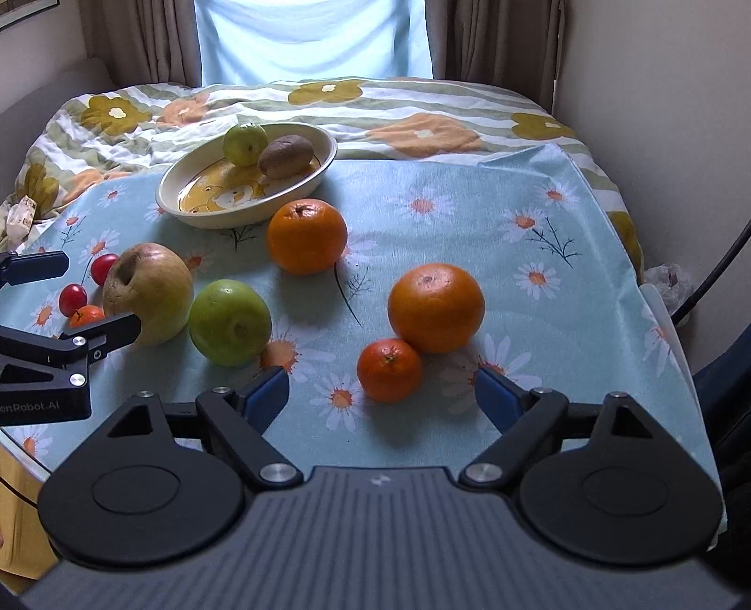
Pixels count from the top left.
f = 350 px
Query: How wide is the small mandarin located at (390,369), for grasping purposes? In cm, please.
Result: The small mandarin located at (390,369): about 3.6 centimeters.
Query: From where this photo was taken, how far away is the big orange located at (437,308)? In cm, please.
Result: Roughly 19.2 centimeters.
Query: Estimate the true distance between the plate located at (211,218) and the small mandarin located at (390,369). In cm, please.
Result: About 20.1 centimeters apart.
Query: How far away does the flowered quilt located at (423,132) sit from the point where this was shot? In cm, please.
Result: The camera is 83.2 centimeters from the flowered quilt located at (423,132).
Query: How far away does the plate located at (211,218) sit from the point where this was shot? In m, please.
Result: About 0.272 meters from the camera.
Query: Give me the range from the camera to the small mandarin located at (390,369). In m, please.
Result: That's 0.184 meters.
